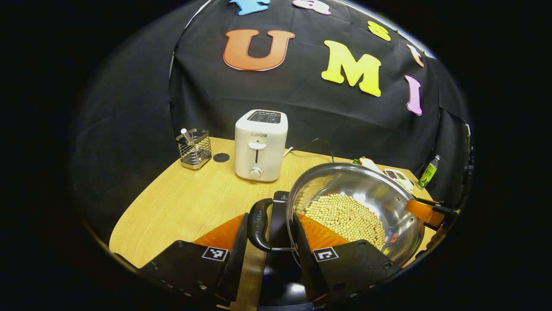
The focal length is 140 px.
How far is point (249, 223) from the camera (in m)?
0.120
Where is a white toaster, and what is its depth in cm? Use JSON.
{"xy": [261, 126], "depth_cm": 28.2}
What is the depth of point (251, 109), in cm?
55.7
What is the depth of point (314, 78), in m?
0.495
